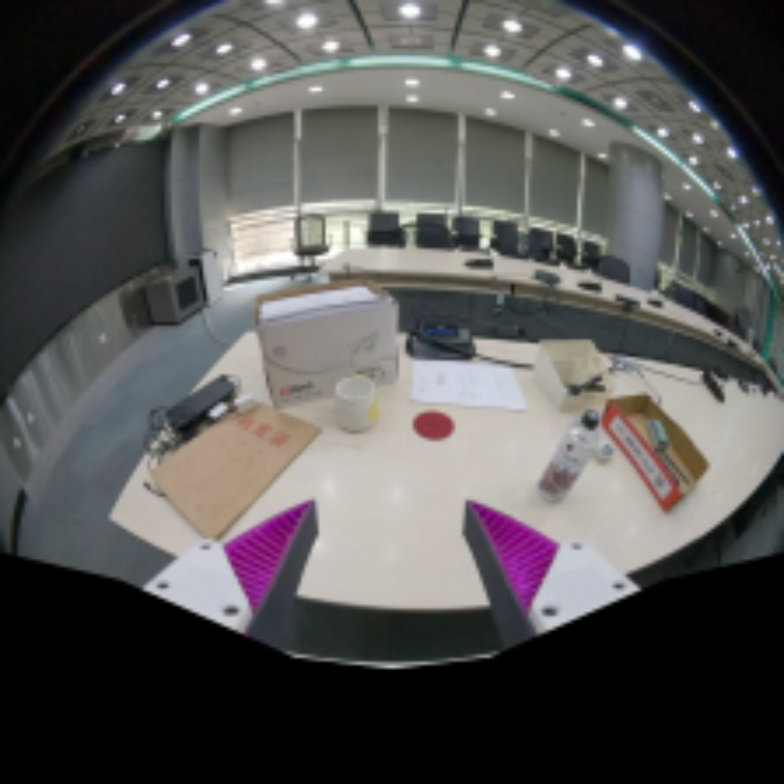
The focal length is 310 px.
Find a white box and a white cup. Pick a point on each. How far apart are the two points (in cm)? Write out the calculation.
White box: pixel (327, 344), depth ~ 65.7 cm
White cup: pixel (355, 404), depth ~ 60.3 cm
Difference in the image plane ~ 14.5 cm
Depth difference = 65.7 - 60.3 = 5.4 cm
Straight-line distance = sqrt(difference in the image plane**2 + depth difference**2) = sqrt(14.5**2 + 5.4**2) = 15.5 cm
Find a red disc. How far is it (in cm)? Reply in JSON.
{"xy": [435, 425], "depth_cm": 66.9}
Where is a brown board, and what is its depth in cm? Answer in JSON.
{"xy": [232, 463], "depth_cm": 54.8}
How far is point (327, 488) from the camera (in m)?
0.523
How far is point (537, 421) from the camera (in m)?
0.682
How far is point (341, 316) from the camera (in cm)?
63.0
